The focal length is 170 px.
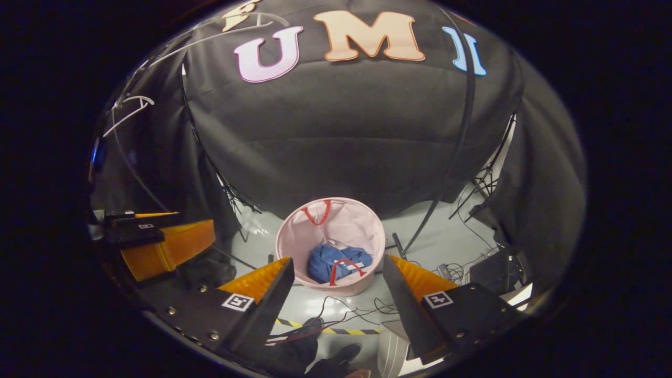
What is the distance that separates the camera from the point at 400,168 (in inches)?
28.33

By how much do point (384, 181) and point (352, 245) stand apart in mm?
422

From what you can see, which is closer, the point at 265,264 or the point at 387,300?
the point at 387,300

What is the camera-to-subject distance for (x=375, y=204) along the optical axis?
38.16 inches

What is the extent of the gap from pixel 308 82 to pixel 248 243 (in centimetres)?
129.0

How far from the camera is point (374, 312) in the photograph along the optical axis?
2.139ft

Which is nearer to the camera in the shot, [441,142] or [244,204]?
[441,142]

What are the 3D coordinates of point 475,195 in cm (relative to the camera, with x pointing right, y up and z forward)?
(122.2, -2.1, 110.9)

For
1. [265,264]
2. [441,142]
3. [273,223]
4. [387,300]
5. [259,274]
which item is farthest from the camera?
[273,223]

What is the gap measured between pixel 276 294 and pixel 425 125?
0.698m

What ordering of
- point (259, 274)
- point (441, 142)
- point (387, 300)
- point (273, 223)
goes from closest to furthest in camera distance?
1. point (259, 274)
2. point (441, 142)
3. point (387, 300)
4. point (273, 223)

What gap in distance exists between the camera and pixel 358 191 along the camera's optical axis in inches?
34.51

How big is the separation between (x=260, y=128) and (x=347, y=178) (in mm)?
489

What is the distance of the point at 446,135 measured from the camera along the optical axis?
541 mm

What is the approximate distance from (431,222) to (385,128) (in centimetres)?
85.7

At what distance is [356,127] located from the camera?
1.962ft

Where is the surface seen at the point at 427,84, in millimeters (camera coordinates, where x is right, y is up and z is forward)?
(328, 451, 418)

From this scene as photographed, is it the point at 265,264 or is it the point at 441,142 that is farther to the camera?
the point at 265,264

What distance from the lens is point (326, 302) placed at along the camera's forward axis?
73.0 cm

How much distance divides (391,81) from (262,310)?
0.692 m

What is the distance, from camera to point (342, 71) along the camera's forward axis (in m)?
0.447

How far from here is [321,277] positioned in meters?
0.756

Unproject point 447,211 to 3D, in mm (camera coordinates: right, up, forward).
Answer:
(845, -160, 1078)
